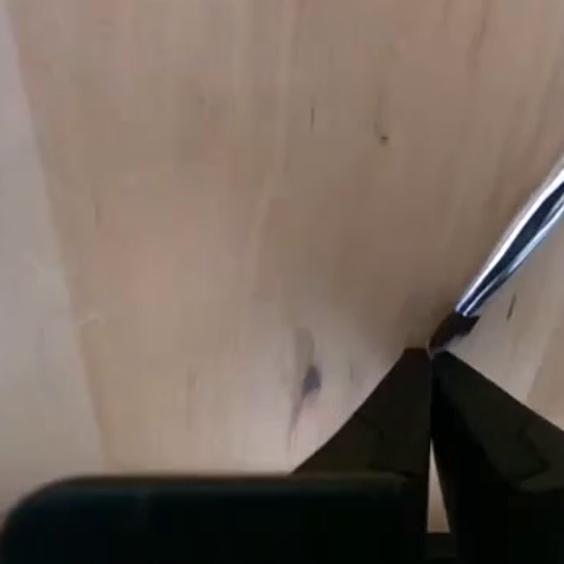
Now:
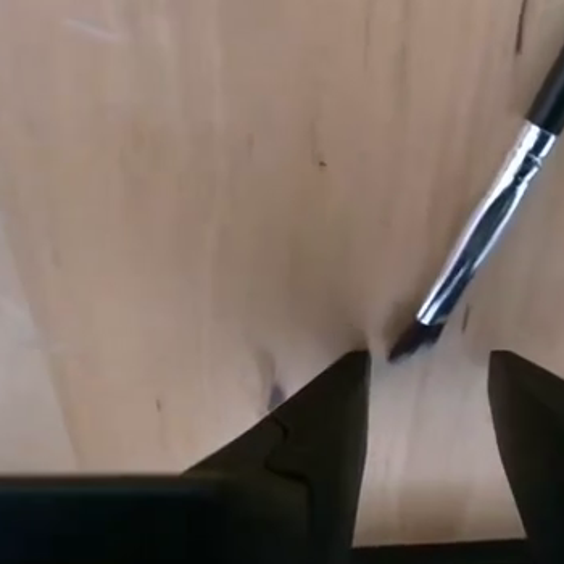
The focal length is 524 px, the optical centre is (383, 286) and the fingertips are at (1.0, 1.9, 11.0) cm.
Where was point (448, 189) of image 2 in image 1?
[512, 173]
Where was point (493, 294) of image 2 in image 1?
[541, 283]
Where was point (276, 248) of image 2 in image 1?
[322, 225]
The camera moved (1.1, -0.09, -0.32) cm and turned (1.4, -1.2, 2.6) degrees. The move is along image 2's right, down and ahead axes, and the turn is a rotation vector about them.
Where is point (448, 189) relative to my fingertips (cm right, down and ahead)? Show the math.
In image 1: (512, 173)
Lens distortion: small
Corrected for the turn = (512, 173) rotated by (-1.4, 1.2, -2.6) degrees = (518, 180)
Disparity in x = 518 - 448 = 70 px
Pixels from centre = 518 - 383 = 135 px
Depth = (focal length * move right - pixels from centre * move ahead) / disparity = (524 * 1.1 - 135 * (-0.32)) / 70 = (576.4 - (-43.2)) / 70 = 619.6 / 70 = 8.9 cm
Right of the camera = (x - centre x) * depth / focal length = (448 - 383) * 8.9 / 524 = 1.1 cm
Down from the camera = (y - centre y) * depth / focal length = (189 - 286) * 8.9 / 524 = -1.6 cm
Offset = (right, down, depth) - fingertips = (1.1, -1.6, 8.9) - (1.0, 1.9, 11.0) = (0.1, -3.5, -2.1) cm
Is that point where the fingertips would close? no
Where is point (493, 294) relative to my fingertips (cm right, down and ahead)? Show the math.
In image 1: (541, 283)
Lens distortion: small
Corrected for the turn = (541, 283) rotated by (-1.4, 1.2, -2.6) degrees = (553, 288)
Disparity in x = 553 - 493 = 60 px
Pixels from centre = 553 - 383 = 170 px
Depth = (focal length * move right - pixels from centre * move ahead) / disparity = (524 * 1.1 - 170 * (-0.32)) / 60 = (576.4 - (-54.4)) / 60 = 630.8 / 60 = 10.5 cm
Right of the camera = (x - centre x) * depth / focal length = (493 - 383) * 10.5 / 524 = 2.2 cm
Down from the camera = (y - centre y) * depth / focal length = (294 - 286) * 10.5 / 524 = 0.2 cm
Offset = (right, down, depth) - fingertips = (2.2, 0.2, 10.5) - (1.0, 1.9, 11.0) = (1.2, -1.7, -0.5) cm
Is that point where the fingertips would close? maybe
